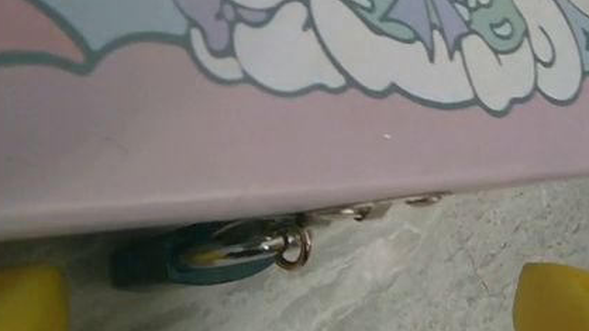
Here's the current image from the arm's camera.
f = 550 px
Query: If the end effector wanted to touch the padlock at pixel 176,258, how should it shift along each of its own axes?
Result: Go 1.8cm left, 0.6cm up and 0.1cm forward.
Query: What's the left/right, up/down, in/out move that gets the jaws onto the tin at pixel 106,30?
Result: It needs 1.6cm left, 5.6cm up and 2.4cm back.
